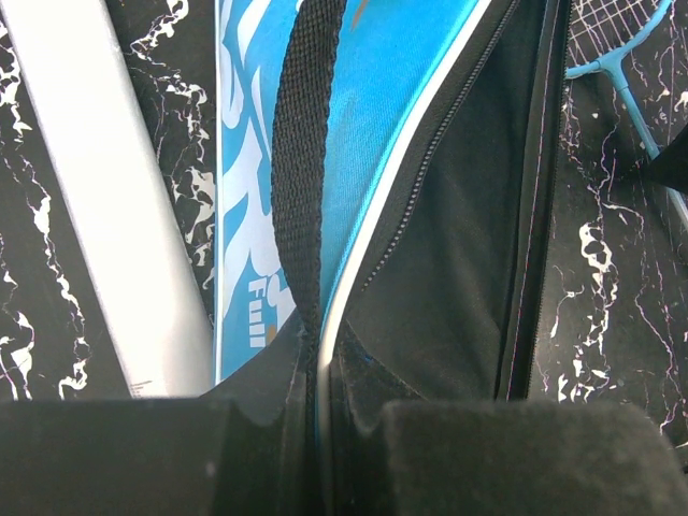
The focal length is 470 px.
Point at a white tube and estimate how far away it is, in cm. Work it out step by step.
Location: (61, 31)
Opposite edges: (68, 207), (161, 177)
Size in pixels = √((161 - 68)² + (207 - 177)²) = 98 px
True size ≈ 6.5 cm
Distance from the camera = focal length × true size / size in pixels = 470 × 6.5 / 98 = 31.2 cm
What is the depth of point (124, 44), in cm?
35.5
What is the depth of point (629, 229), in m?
0.387
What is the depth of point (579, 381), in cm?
38.5
